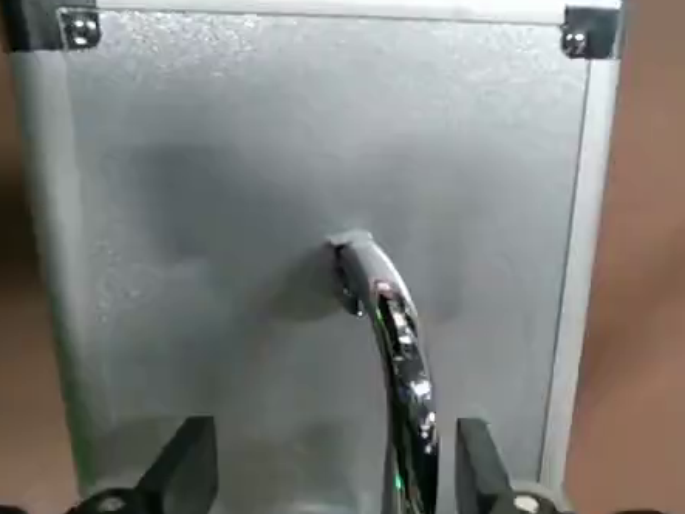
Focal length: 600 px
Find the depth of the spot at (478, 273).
171 mm
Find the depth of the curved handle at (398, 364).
128 mm
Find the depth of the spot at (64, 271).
151 mm
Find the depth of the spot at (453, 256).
168 mm
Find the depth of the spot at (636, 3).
314 mm
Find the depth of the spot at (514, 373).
184 mm
